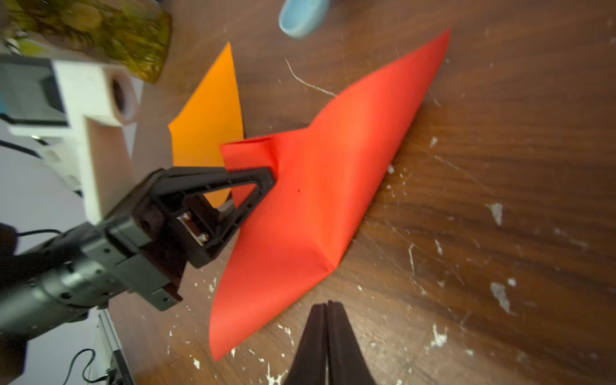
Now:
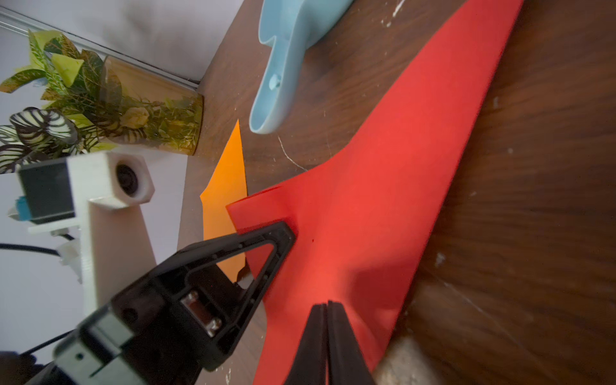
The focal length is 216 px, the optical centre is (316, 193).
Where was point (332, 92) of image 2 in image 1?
[352, 18]
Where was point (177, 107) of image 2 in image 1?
[138, 20]
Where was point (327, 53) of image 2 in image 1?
out of view
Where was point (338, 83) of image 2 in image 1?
[360, 10]
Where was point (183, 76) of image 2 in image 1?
out of view
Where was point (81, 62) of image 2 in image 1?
out of view
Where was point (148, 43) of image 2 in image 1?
out of view
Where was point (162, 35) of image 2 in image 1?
out of view
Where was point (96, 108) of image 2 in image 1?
out of view
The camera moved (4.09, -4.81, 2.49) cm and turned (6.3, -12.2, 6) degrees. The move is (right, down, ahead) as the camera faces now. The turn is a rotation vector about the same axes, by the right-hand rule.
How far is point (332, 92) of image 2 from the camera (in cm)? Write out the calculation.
Same point in image 1: (352, 18)
Lens distortion: small, but non-square pixels can throw off triangulation
Estimated depth ≈ 14.9 cm
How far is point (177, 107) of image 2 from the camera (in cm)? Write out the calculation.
Same point in image 1: (138, 20)
Lens distortion: small, but non-square pixels can throw off triangulation
Estimated depth ≈ 48.7 cm
